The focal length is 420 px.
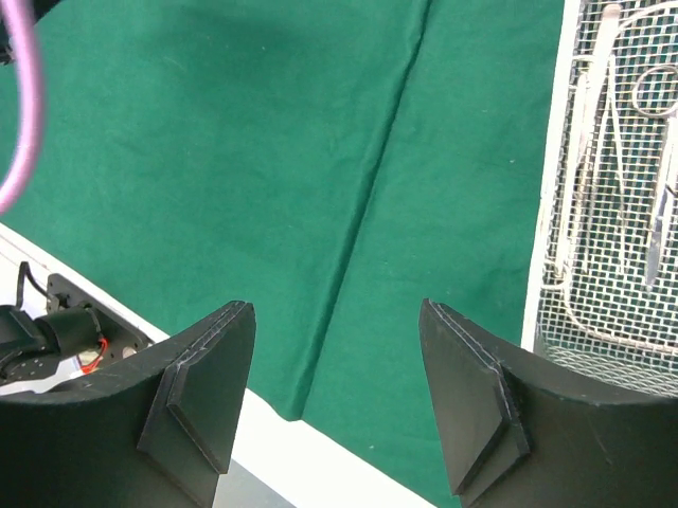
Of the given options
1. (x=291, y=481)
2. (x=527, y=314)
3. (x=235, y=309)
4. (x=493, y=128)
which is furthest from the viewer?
(x=291, y=481)

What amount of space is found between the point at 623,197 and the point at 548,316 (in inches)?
3.70

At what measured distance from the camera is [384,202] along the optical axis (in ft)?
1.12

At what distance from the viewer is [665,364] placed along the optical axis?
0.879 feet

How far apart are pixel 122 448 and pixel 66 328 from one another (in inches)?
21.49

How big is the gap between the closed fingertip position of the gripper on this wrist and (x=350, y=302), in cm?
22.6

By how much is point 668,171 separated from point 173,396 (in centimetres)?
29.7

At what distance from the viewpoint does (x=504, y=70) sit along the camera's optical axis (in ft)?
0.93

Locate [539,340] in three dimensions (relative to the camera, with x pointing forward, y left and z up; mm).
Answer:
(275, -135, -58)

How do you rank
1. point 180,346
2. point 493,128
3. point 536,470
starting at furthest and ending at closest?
point 493,128
point 180,346
point 536,470

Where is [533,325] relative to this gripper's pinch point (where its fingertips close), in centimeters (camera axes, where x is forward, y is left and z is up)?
(9.1, -11.7, -2.3)

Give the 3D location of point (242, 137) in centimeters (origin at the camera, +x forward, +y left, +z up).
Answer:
(39.5, 9.0, 11.0)

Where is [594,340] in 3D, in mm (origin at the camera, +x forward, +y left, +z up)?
(284, -177, -60)

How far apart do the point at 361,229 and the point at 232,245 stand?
5.72 inches

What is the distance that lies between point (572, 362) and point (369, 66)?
26.1cm

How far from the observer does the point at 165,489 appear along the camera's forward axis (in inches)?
2.99

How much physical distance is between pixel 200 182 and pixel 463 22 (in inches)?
11.13

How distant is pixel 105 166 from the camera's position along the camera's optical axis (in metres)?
0.50

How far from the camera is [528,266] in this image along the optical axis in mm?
298

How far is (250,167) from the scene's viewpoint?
1.301ft

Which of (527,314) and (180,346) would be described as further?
(527,314)

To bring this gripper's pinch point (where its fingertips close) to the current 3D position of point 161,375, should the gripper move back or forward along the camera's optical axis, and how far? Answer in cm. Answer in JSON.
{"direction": "back", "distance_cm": 7.0}

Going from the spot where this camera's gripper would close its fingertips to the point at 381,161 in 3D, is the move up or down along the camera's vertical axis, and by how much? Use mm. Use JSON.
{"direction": "up", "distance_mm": 92}

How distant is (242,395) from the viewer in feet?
0.44

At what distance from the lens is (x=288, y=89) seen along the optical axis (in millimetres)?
363

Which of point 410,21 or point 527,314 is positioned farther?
point 410,21

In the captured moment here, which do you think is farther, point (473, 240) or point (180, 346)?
point (473, 240)
